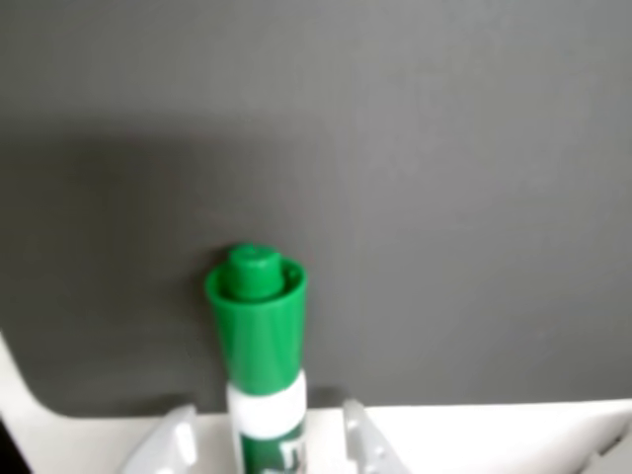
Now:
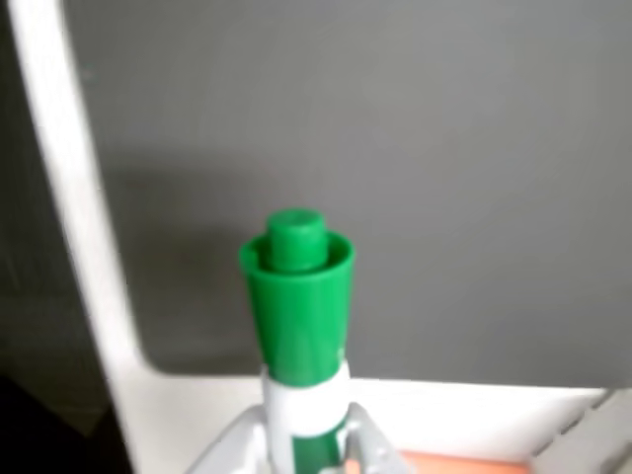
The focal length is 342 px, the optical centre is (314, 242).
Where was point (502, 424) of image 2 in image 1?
[523, 450]
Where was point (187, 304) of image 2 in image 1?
[74, 326]
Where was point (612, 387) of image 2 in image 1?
out of view
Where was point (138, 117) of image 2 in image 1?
out of view
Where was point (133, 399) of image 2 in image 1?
[40, 449]
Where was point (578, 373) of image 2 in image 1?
[620, 380]
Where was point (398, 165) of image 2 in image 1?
[348, 95]
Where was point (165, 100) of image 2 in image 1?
out of view
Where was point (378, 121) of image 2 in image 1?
[308, 22]
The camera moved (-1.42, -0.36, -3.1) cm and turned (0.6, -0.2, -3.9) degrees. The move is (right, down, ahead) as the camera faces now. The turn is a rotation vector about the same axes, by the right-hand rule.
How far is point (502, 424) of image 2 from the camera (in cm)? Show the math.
Match in image 1: (523, 450)
Lens distortion: small
With the camera's turn undone = (523, 450) rotated by (-0.6, 0.2, 3.9) degrees = (511, 469)
Parallax in y = 469 - 424 = 45 px
Pixels from centre = 469 - 242 = 227 px
Depth = (focal length · move down - pixels from centre · move ahead) / parallax = (342 · (-0.36) - 227 · (-3.1)) / 45 = (-123.12 - (-703.7)) / 45 = 580.58 / 45 = 12.9 cm
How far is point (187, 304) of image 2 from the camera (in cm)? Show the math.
Match in image 1: (74, 326)
Lens distortion: small
With the camera's turn undone = (74, 326) rotated by (-0.6, 0.2, 3.9) degrees = (70, 313)
Parallax in x = 70 - 187 = -117 px
Pixels from centre = 70 - 314 = -244 px
Depth = (focal length · move right - pixels from centre · move ahead) / parallax = (342 · (-1.42) - (-244) · (-3.1)) / (-117) = (-485.64 - 756.4) / (-117) = -1242.04 / (-117) = 10.6 cm
